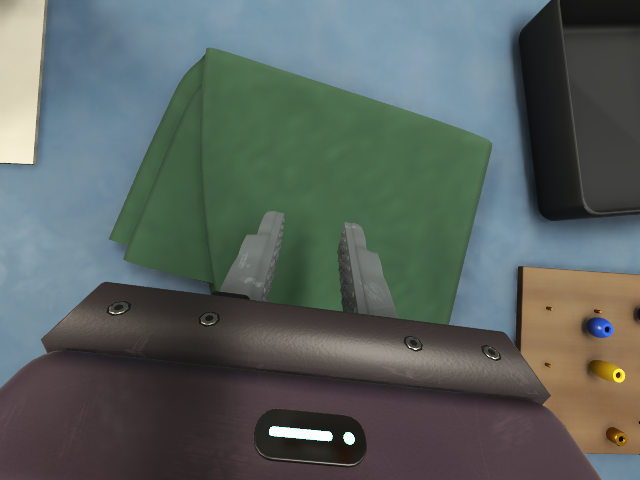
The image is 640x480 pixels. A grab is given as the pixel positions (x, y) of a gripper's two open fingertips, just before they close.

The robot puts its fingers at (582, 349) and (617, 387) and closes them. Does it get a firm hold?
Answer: Yes

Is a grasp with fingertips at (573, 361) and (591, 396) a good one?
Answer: No

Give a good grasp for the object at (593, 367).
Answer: [[594, 387], [604, 349]]

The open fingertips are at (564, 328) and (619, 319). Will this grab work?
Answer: Yes

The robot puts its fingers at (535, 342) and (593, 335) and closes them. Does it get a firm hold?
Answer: No

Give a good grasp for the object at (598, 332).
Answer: [[589, 346], [595, 305]]

